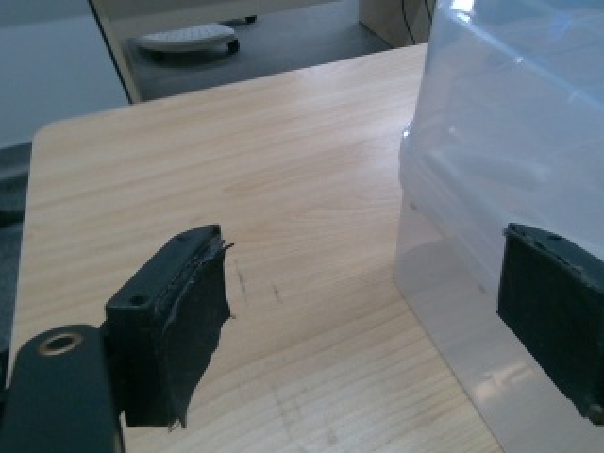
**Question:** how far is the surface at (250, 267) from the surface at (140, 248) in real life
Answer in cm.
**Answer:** 9.0 cm.

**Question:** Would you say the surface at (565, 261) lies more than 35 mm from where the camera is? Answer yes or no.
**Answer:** Yes.

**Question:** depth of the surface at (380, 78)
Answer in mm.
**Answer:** 489 mm.

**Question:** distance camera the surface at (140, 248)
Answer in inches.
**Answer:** 12.7 in.

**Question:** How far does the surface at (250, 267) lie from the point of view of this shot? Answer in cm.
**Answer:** 30.5 cm.

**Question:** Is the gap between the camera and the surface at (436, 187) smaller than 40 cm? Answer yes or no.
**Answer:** Yes.

